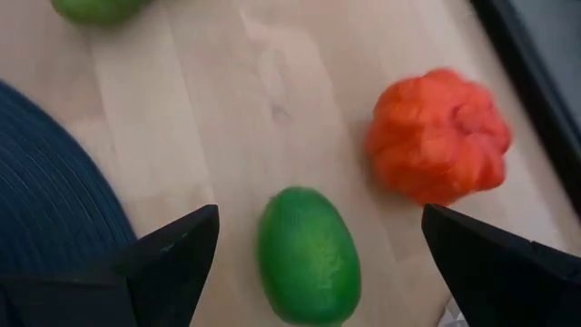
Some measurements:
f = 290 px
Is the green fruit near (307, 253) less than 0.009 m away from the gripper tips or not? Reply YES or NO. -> NO
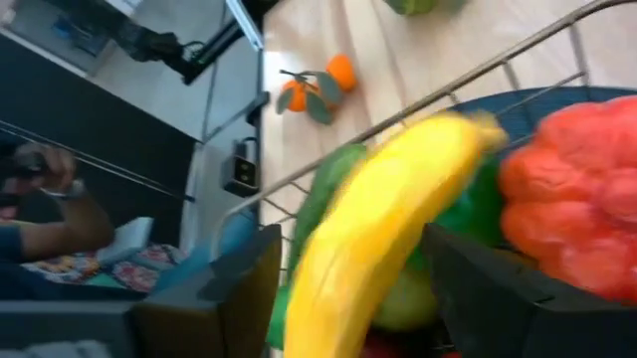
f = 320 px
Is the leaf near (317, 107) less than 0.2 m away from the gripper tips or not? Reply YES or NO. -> NO
